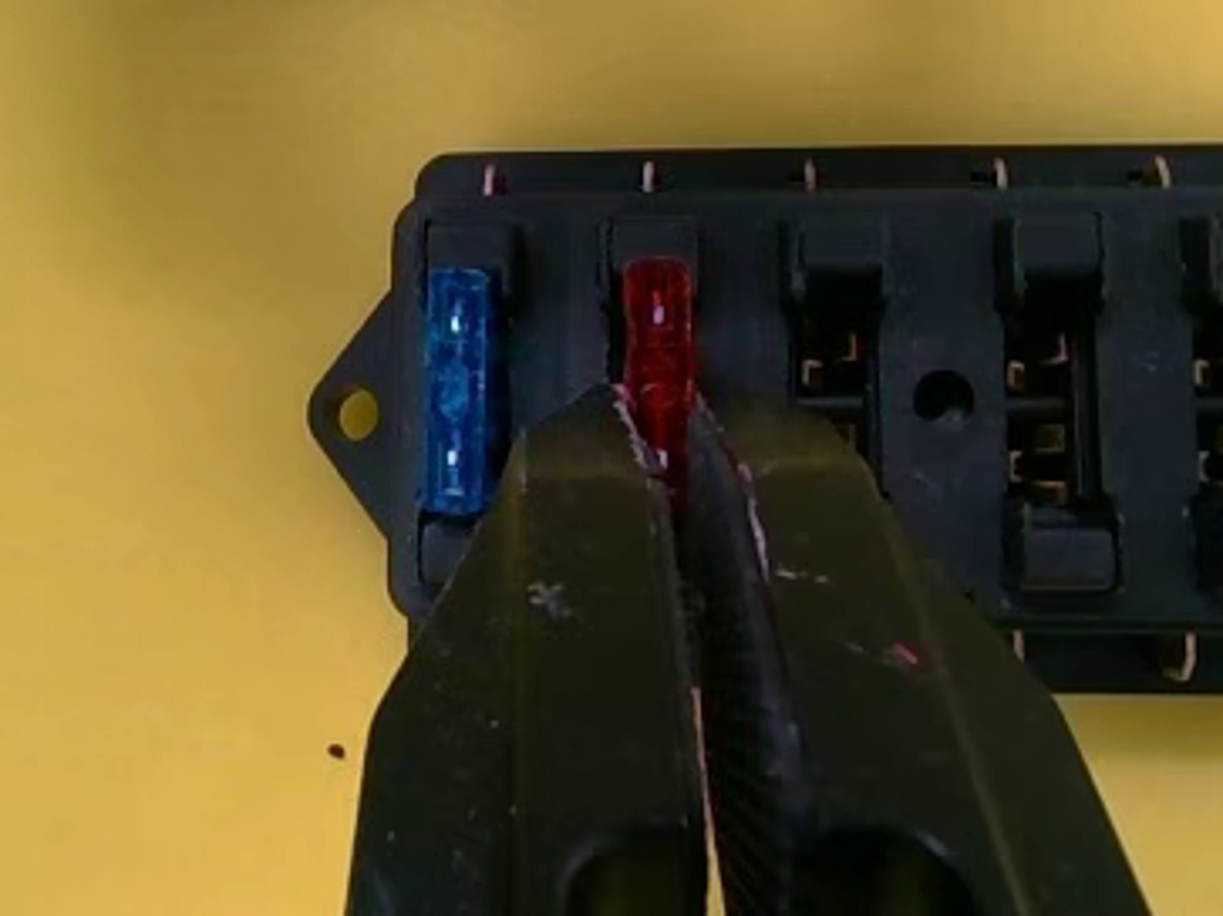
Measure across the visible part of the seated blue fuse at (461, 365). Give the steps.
Actual size: about 2.1 cm
Edges: (456, 520), (465, 271)
Size in pixels = sqrt((465 - 456)^2 + (520 - 271)^2) = 249 px
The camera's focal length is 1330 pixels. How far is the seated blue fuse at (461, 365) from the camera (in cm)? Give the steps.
Depth = focal length * actual size / size in pixels = 1330 * 2.1 / 249 = 11.2 cm
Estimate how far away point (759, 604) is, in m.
0.067
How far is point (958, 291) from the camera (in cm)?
10.8
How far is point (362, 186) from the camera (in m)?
0.139
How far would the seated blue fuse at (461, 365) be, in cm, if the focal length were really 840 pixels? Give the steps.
Depth = focal length * actual size / size in pixels = 840 * 2.1 / 249 = 7.1 cm
